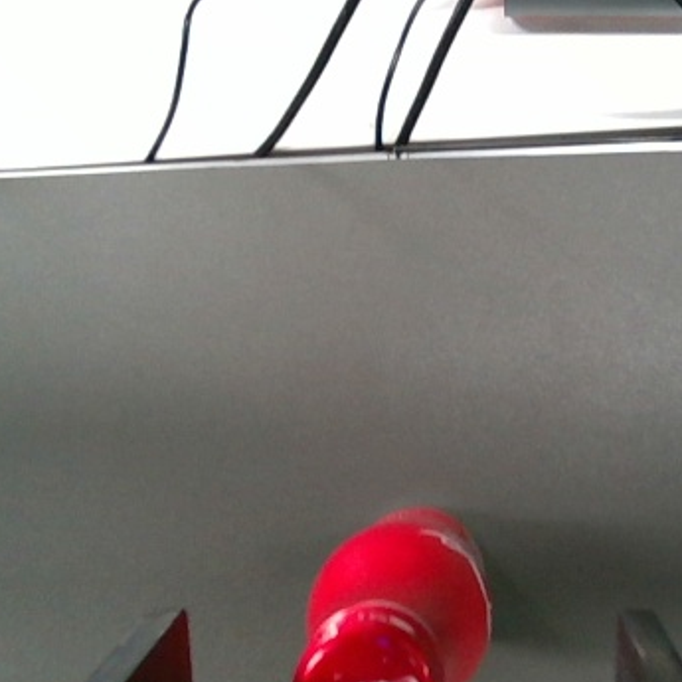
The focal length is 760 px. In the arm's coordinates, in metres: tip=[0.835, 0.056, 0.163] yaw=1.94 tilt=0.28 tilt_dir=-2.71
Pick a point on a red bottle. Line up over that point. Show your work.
Red bottle: pixel (400, 601)
Where the gripper would land: (406, 601)
Error right in the image ~ -0.001 m
Error up in the image ~ -0.001 m
Image right, in the arm's axes = (cos(yaw), sin(yaw)) = (cos(1.94), sin(1.94)) = (-0.361, 0.933)
Image up, in the arm's axes = (-sin(yaw), cos(yaw)) = (-0.933, -0.361)
Move = error right * image right + error up * image up = -0.001 * (-0.361, 0.933) + (-0.001) * (-0.933, -0.361) = (0.001, -0.001) m
Goal = tip + move = (0.835, 0.056) + (0.001, -0.001) = (0.836, 0.055) m
Distance to move = sqrt(0.001**2 + (-0.001)**2) = 0.001 m
Lined up already (within 0.02 m)? 0.001 < 0.02, so yes
